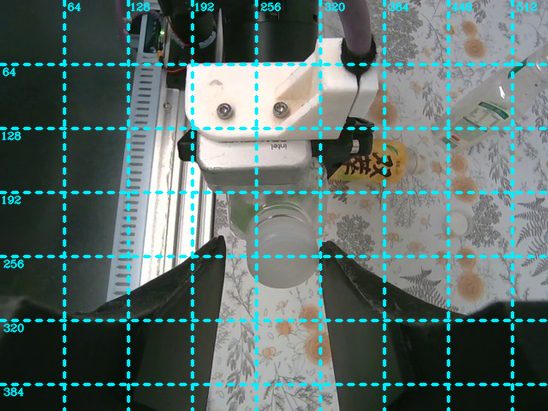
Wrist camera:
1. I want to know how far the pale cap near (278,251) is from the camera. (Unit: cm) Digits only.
14.6
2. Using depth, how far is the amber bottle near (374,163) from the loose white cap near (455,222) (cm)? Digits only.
16.9
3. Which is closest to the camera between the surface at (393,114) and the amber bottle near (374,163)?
amber bottle near (374,163)
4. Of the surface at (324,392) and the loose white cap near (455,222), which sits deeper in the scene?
loose white cap near (455,222)
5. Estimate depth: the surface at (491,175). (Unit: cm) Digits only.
52.8
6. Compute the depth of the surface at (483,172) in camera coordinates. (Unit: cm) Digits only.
52.8
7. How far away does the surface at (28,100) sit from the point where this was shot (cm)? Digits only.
48.5
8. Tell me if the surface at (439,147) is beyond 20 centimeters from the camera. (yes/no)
Yes
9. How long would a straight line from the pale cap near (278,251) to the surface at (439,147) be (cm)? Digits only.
47.5
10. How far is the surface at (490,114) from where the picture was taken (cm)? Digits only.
42.8
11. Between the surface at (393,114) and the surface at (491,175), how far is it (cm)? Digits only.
18.3
